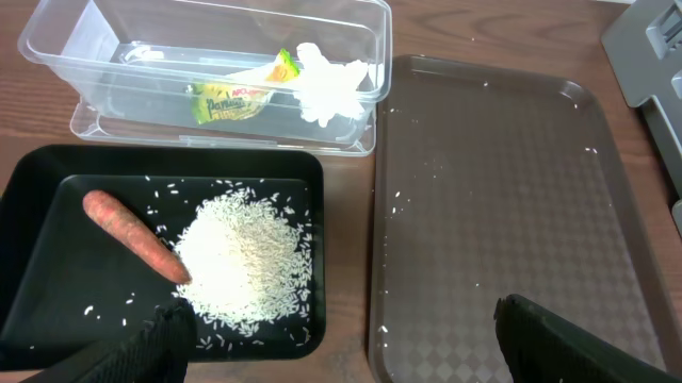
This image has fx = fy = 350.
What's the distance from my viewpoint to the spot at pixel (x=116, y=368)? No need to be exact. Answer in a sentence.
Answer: The range from the camera to the spot at pixel (x=116, y=368) is 0.06 metres.
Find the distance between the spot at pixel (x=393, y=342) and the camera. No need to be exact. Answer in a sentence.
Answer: From where the picture was taken, the spot at pixel (x=393, y=342) is about 0.31 metres away.
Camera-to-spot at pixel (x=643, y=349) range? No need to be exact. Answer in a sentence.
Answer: From the look of it, the spot at pixel (x=643, y=349) is 0.33 metres from the camera.
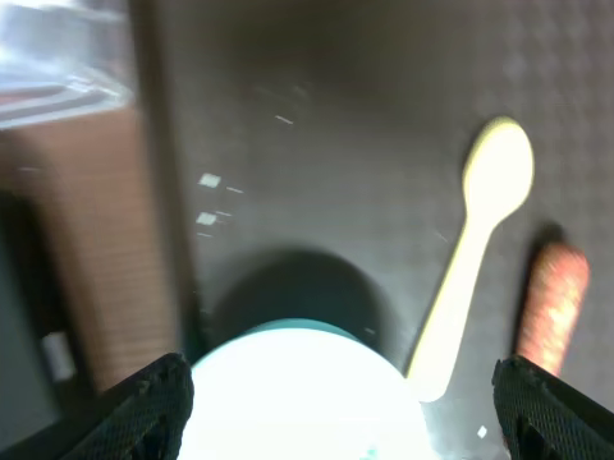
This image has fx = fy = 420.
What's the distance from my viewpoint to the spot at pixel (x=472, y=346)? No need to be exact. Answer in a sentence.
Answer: The range from the camera to the spot at pixel (x=472, y=346) is 0.23 metres.
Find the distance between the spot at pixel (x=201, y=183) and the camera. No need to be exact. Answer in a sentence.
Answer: From where the picture was taken, the spot at pixel (x=201, y=183) is about 0.22 metres away.
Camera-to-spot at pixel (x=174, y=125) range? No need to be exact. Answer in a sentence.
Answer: From the look of it, the spot at pixel (x=174, y=125) is 0.22 metres from the camera.
